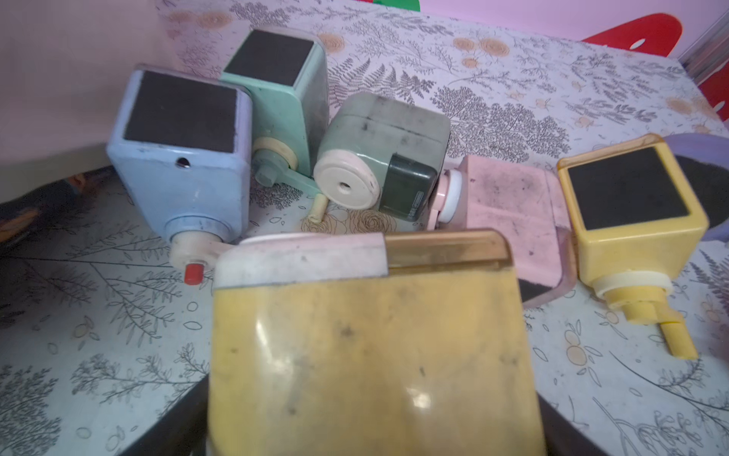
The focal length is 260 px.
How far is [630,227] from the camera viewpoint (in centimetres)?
13.9

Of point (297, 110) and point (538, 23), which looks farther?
point (538, 23)

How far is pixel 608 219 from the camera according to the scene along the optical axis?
0.148m

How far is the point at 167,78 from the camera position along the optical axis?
12.4 centimetres

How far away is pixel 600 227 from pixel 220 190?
0.690 feet

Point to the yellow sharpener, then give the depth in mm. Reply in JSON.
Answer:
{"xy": [370, 355], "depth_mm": 56}

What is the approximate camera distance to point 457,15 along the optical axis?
15.04 inches

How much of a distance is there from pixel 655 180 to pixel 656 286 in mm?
58

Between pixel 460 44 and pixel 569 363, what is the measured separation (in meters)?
0.348

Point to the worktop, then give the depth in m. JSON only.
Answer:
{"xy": [97, 337], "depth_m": 0.150}

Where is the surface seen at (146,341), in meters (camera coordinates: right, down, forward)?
(-0.130, 0.063, 0.151)

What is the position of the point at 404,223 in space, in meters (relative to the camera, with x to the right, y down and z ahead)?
(0.032, -0.004, 0.203)

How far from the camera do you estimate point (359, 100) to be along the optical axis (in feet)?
0.587

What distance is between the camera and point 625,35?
35.9 centimetres

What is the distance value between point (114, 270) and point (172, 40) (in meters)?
0.264

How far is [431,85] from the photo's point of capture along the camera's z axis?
0.951ft

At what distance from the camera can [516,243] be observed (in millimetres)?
139

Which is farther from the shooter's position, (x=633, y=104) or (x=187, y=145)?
(x=633, y=104)

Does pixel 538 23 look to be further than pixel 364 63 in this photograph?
Yes
